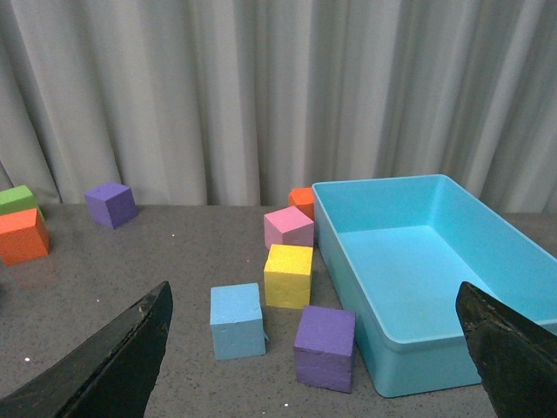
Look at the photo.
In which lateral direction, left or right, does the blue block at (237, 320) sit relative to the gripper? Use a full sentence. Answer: Relative to the end effector, the blue block at (237, 320) falls on the left.
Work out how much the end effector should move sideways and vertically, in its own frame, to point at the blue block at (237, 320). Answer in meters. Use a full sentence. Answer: In the gripper's own frame, pointing the fingers straight at the blue block at (237, 320) calls for a shift of 0.05 m to the left and 0.22 m down.
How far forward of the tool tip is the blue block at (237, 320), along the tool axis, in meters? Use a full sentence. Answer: The remaining forward travel before the fingers are even with the blue block at (237, 320) is 0.19 m.
